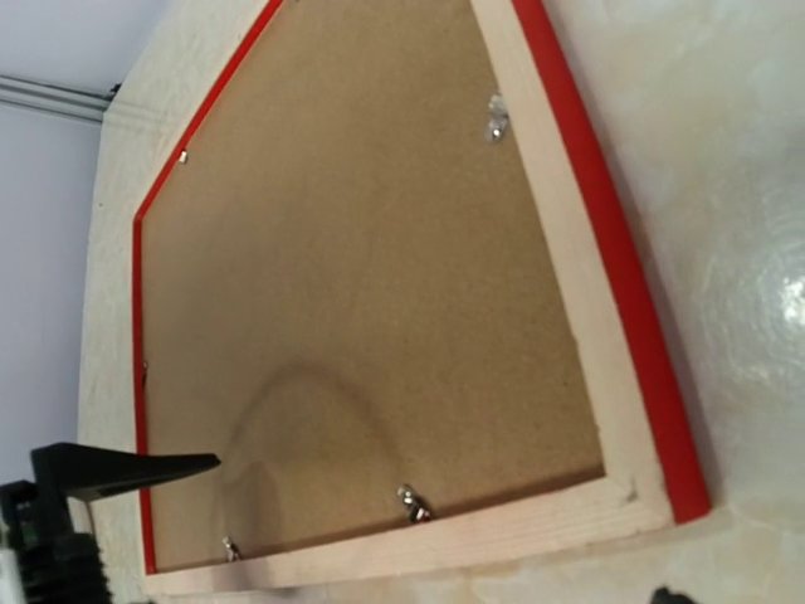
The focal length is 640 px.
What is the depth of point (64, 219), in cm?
84.6
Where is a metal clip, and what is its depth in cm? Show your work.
Position in the image: (498, 113)
Endpoints: (496, 142), (500, 95)
Span in the image = sqrt((500 - 496)**2 + (142 - 95)**2) = 47 px
True span ~ 1.6 cm
Distance = focal length * true span / span in the image = 640 * 1.6 / 47 = 21.8 cm
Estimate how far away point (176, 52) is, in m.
0.57
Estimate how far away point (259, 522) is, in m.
0.32
